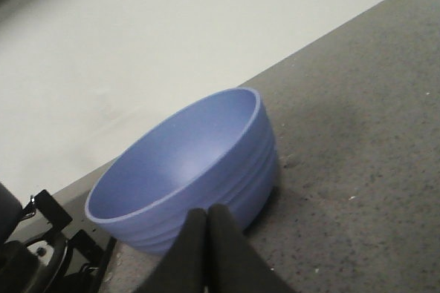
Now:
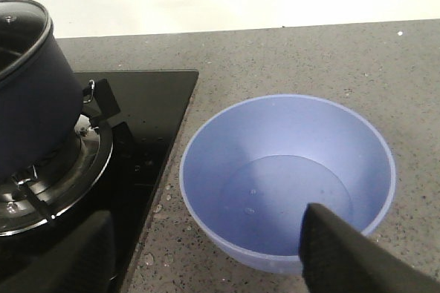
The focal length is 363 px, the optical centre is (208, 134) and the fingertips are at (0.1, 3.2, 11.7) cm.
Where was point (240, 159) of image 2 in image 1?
[170, 190]
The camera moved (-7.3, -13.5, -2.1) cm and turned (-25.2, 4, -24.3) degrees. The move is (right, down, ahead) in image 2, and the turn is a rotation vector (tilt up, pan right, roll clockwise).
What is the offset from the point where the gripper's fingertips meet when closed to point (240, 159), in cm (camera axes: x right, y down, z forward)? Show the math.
In image 1: (170, 190)
Lens distortion: small
Without the rotation = (170, 190) rotated by (25.2, -4, 24.3) degrees = (157, 4)
Parallax in y = 4 - 159 = -155 px
Pixels from centre = 4 - 134 = -130 px
Depth = (focal length × move down - pixels from centre × move ahead) / parallax = (363 × (-13.5) - (-130) × (-2.1)) / (-155) = (-4900.5 - 273) / (-155) = -5173.5 / (-155) = 33.4 cm
Right of the camera = (x - centre x) × depth / focal length = (240 - 208) × 33.4 / 363 = 2.9 cm
Down from the camera = (y - centre y) × depth / focal length = (159 - 134) × 33.4 / 363 = 2.3 cm
Offset = (right, down, depth) - fingertips = (2.9, 2.3, 33.4) - (0.1, 3.2, 11.7) = (2.8, -0.9, 21.7) cm
If I closed now, would that point be between the fingertips? no
